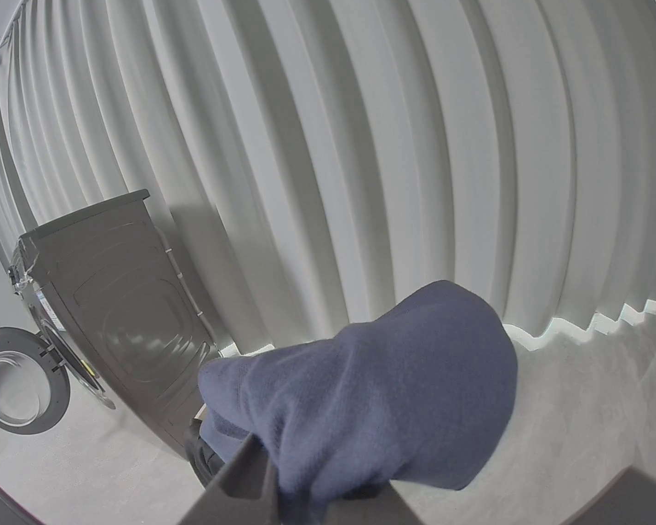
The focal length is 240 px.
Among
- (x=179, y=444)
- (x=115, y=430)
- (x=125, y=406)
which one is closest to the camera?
(x=125, y=406)

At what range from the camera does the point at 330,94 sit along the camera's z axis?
1.849 ft

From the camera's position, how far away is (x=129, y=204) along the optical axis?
0.547m

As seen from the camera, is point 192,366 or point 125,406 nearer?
point 125,406

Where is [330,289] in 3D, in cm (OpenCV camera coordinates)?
(0.9, 9.4, 84.6)

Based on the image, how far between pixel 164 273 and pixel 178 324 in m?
0.173

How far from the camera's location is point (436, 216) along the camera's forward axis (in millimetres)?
670

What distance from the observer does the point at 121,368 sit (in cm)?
44.3

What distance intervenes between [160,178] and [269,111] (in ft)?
1.531

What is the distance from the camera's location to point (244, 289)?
2.986ft

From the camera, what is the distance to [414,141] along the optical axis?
0.581m

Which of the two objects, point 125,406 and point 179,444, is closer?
point 125,406

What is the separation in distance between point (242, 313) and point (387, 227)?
685 mm

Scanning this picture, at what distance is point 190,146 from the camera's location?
708mm

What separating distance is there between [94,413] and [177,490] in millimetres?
857

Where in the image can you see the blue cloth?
[387, 389]

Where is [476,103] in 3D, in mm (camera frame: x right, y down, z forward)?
(392, -411, 514)

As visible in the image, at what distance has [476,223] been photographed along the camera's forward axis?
2.178 ft
